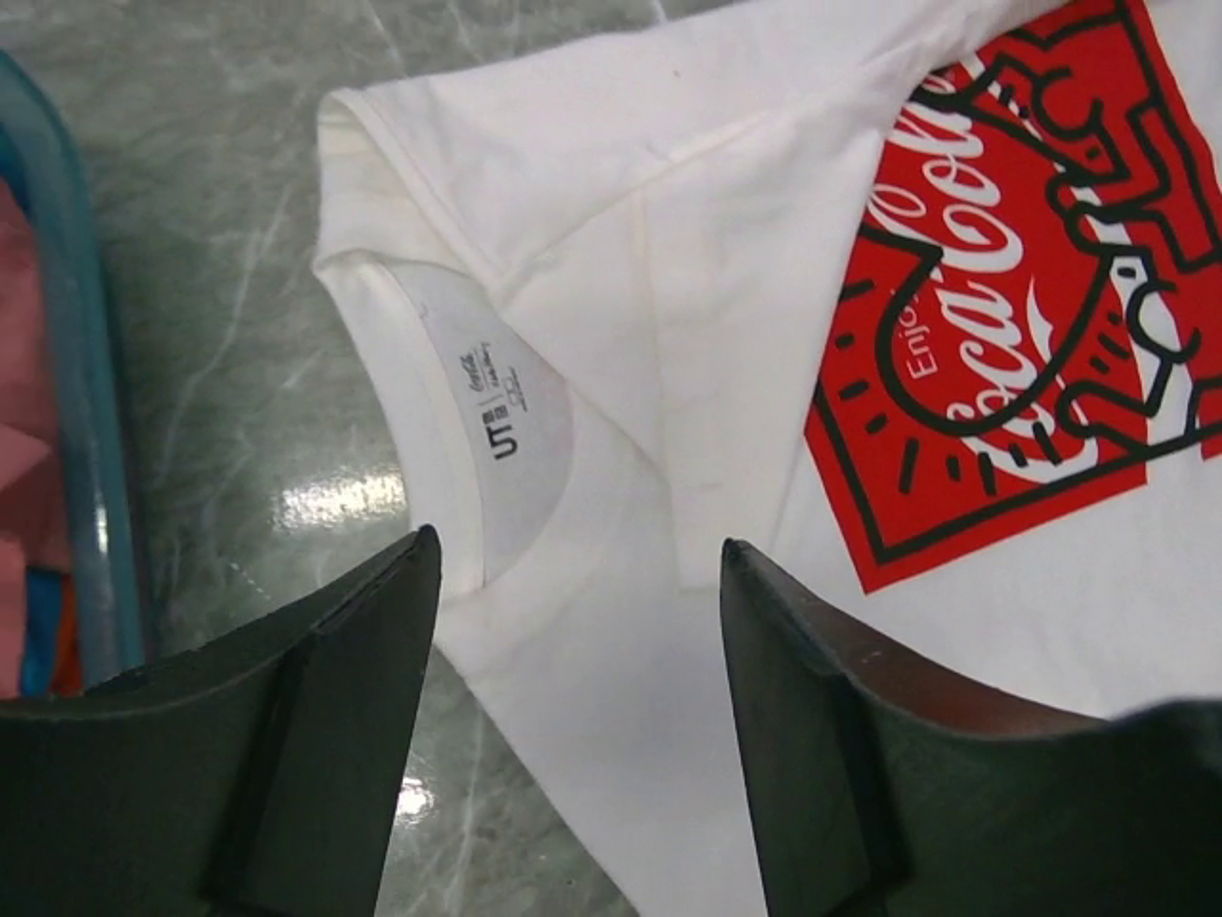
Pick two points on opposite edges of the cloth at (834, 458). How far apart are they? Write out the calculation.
Physical size ≈ 37.4 cm
Edge pixels: (401, 458), (1207, 458)
Apparent size = 1207 - 401 = 806 px
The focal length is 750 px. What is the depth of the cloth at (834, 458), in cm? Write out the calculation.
Distance = focal length × physical size / apparent size = 750 × 37.4 / 806 = 34.8 cm
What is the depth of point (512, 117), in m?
0.327
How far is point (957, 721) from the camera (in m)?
0.062
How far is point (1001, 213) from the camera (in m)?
0.355
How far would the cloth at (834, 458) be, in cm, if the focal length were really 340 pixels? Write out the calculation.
Distance = focal length × physical size / apparent size = 340 × 37.4 / 806 = 15.8 cm
